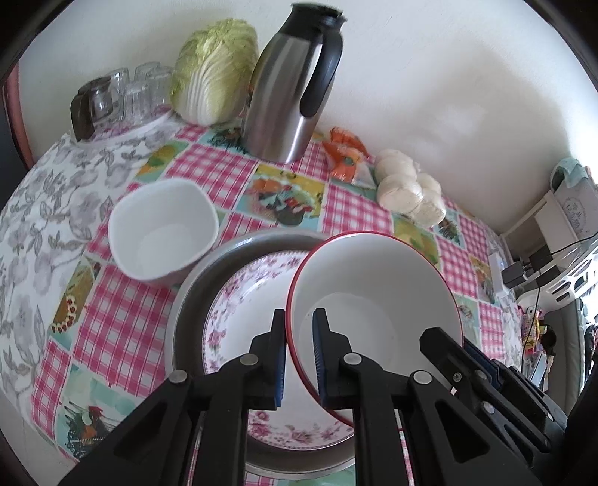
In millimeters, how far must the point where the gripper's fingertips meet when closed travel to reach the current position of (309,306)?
19

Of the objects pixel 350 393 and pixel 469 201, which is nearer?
pixel 350 393

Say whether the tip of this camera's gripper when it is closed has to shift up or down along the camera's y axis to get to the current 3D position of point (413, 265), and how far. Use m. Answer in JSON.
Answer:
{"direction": "up", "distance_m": 0.029}

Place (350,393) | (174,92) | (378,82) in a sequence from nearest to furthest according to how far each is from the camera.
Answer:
(350,393)
(174,92)
(378,82)

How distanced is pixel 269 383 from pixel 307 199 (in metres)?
0.301

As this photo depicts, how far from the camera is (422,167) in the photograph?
0.515 metres

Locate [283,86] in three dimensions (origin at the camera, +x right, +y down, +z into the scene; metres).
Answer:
(-0.021, -0.239, 0.257)

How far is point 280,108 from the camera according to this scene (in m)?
0.285

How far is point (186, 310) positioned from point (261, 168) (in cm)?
26.6

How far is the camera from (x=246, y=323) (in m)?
0.198

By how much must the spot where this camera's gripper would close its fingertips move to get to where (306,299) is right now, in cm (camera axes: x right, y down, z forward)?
(0.5, -0.9, 0.8)

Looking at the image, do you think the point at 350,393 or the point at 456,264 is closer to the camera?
the point at 350,393

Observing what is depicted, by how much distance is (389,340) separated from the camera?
15.5 centimetres

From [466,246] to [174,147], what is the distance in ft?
2.125

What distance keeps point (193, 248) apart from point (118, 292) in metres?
0.105

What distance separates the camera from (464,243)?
0.450 metres

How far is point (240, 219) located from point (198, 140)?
195 millimetres

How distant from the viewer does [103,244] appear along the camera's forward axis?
211mm

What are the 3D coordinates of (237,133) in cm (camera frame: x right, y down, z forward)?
(-11.6, -23.5, 38.1)

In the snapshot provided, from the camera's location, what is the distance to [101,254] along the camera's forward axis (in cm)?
20.5

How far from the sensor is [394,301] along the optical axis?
0.519 ft

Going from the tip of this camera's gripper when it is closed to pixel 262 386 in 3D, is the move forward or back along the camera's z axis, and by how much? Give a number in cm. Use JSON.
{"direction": "back", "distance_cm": 6.1}

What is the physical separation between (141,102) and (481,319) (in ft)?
2.596

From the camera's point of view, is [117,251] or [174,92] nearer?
[117,251]

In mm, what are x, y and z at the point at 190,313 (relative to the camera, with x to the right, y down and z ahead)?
(-84, 44, 161)

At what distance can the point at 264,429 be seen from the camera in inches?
5.61

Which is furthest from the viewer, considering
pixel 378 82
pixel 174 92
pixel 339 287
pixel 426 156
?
pixel 426 156
